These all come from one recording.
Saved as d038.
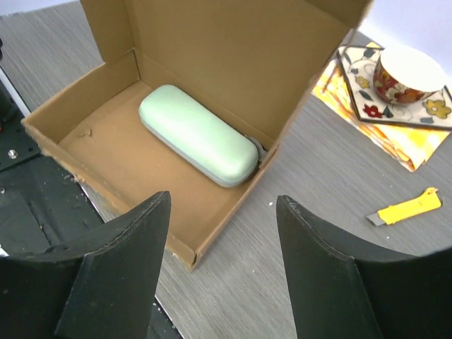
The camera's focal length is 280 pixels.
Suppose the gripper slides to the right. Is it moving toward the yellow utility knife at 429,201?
Yes

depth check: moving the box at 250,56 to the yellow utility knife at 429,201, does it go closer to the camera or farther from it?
Farther

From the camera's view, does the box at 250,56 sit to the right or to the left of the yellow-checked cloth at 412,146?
Left

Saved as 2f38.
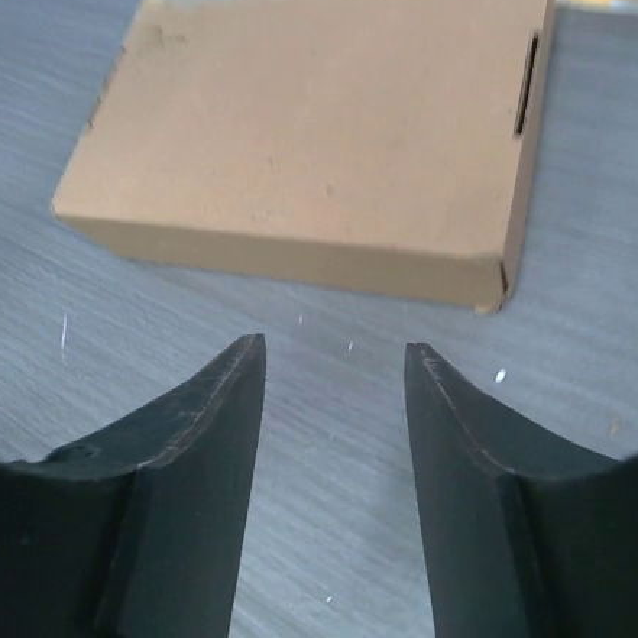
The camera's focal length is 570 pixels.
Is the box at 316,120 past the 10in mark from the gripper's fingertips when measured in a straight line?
No

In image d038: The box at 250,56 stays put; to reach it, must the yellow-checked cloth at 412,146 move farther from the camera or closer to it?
Closer

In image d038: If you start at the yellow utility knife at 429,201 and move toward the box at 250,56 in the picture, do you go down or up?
Up

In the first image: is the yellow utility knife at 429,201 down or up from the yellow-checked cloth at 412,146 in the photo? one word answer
Down

